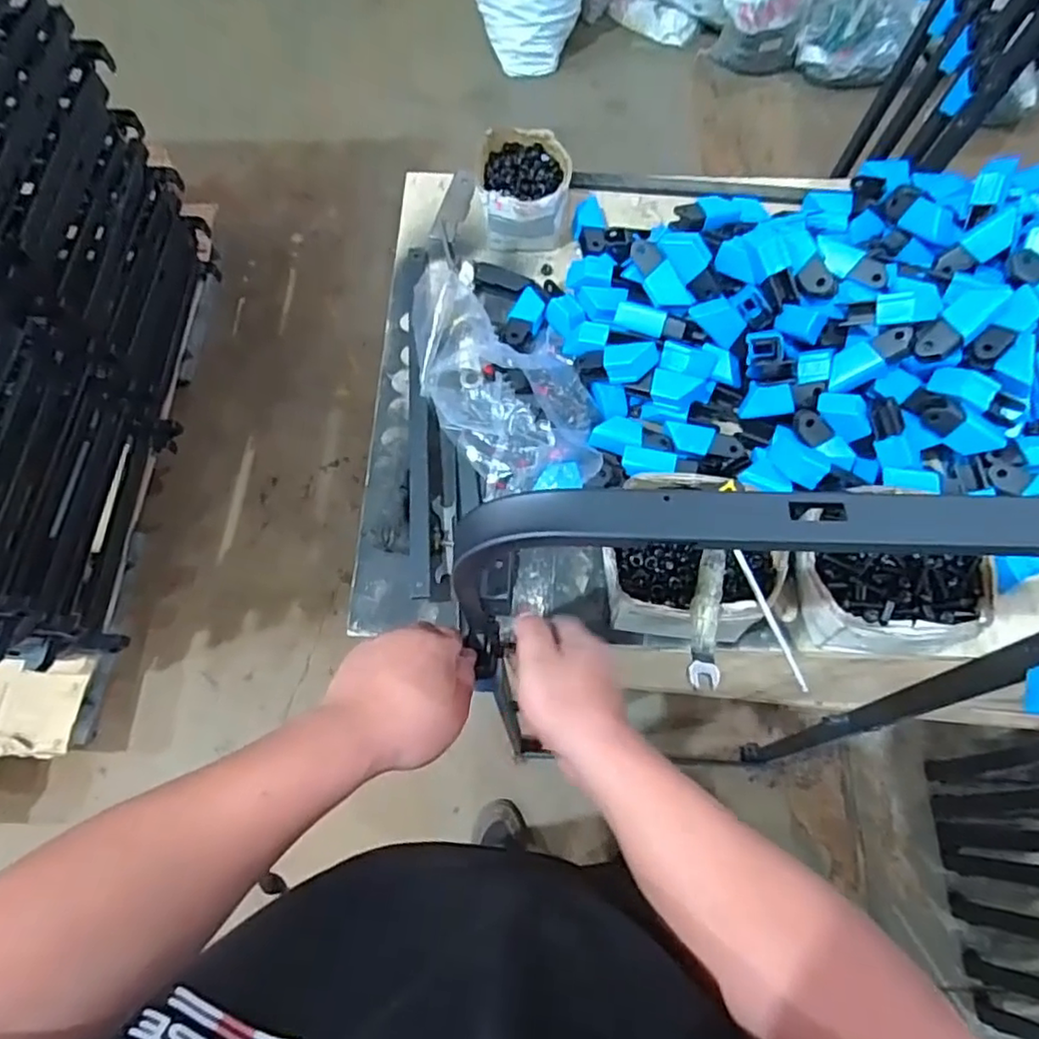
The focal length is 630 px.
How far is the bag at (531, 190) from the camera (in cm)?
77.6
